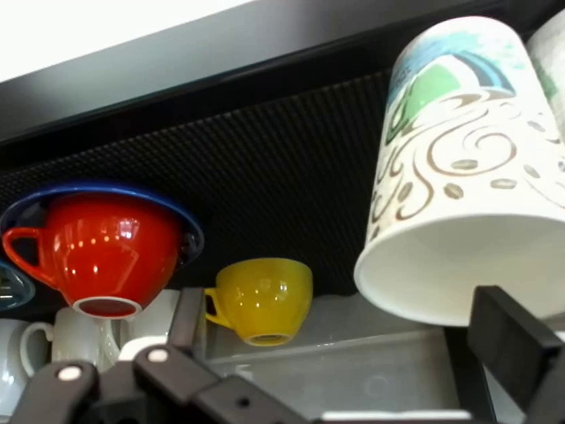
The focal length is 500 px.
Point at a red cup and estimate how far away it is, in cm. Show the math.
Pixel: (109, 250)
Opposite edges: (53, 208), (161, 290)
Size in the image = sqrt((161 - 53)^2 + (290 - 208)^2) = 136 px
Actual size: about 8.5 cm
Depth = focal length * actual size / size in the image = 500 * 8.5 / 136 = 31.2 cm
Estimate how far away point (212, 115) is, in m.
0.262
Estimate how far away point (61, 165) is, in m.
0.292
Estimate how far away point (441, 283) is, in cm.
20.3
